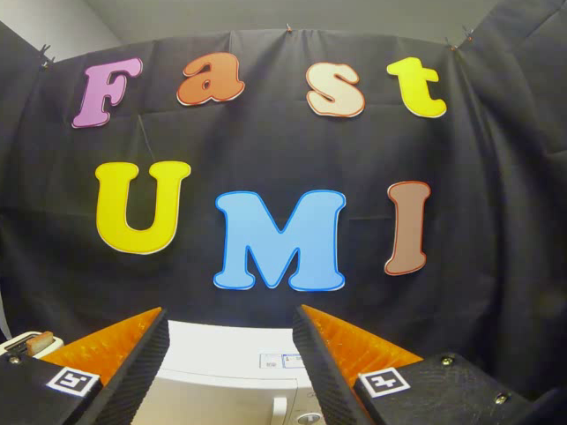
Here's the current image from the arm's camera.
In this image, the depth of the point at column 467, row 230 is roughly 29.8 in.
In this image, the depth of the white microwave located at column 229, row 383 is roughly 15.2 in.
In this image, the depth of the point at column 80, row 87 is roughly 30.7 in.
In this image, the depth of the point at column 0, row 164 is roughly 25.2 in.
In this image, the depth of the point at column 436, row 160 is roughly 30.6 in.
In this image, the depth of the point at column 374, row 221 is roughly 29.4 in.
